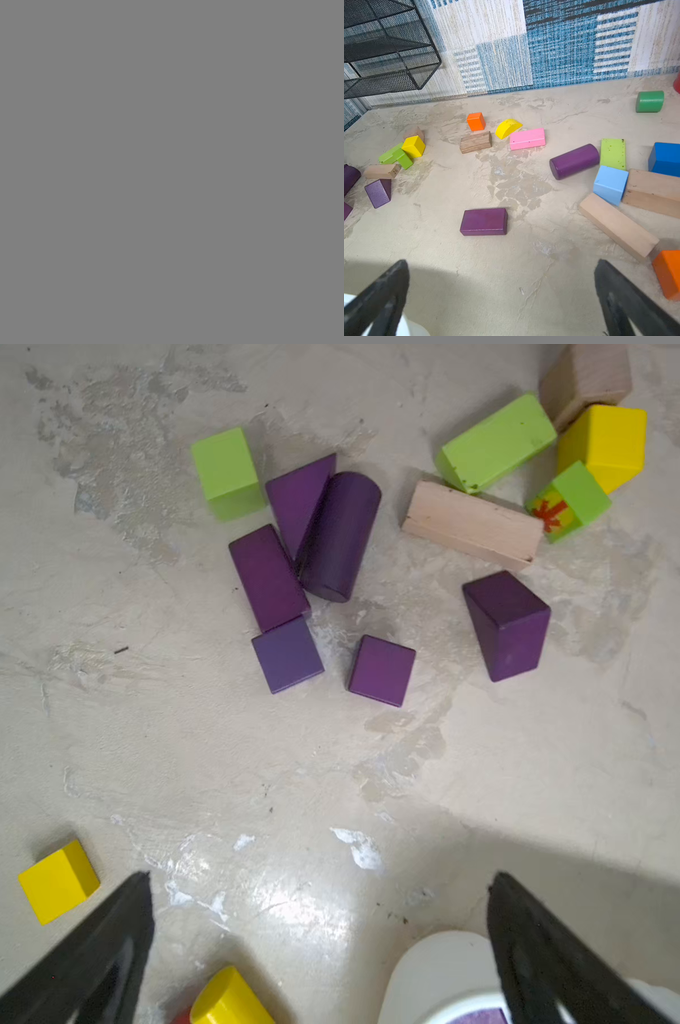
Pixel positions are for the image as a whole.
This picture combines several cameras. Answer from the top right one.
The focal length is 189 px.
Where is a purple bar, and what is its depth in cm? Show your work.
Location: (484, 222)
Edges: (461, 222), (507, 221)
Size in the image = sqrt((507 - 461)**2 + (222 - 221)**2) = 46 px
Physical size ~ 6.2 cm
Depth = focal length * physical size / size in the image = 189 * 6.2 / 46 = 25.5 cm
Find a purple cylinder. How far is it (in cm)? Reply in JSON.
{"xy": [574, 161], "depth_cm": 25.4}
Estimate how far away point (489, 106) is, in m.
0.457
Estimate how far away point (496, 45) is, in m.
0.453
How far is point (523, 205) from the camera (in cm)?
26.1
